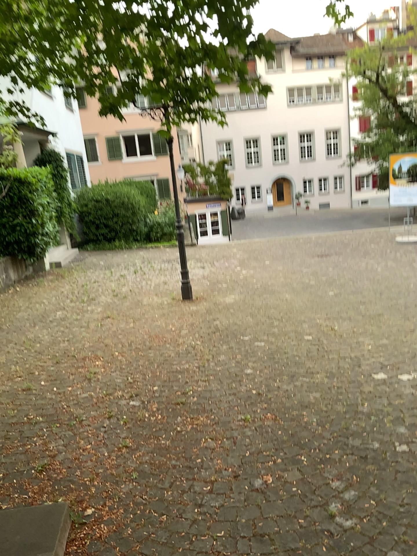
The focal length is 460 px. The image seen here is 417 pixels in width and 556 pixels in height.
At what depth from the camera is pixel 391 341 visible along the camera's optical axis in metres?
4.55

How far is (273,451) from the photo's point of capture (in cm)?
277

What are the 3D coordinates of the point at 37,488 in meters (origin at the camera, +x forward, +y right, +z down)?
(2.64, -0.98, 1.21)

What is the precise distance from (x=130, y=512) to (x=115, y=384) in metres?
1.79

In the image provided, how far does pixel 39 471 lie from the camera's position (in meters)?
2.81

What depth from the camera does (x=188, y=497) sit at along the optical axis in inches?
95.3

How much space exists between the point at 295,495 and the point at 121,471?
102 cm

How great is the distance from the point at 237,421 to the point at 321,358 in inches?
54.2

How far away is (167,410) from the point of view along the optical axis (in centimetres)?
346

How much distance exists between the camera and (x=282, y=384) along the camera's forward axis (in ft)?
12.3

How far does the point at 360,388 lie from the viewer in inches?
139

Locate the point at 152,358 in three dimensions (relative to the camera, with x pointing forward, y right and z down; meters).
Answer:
(4.66, -0.58, 0.83)

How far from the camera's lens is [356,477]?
2.45m

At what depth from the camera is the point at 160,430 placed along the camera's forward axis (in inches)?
125

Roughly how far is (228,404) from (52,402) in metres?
1.47

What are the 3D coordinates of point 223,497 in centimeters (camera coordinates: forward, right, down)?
(239, 7, 114)
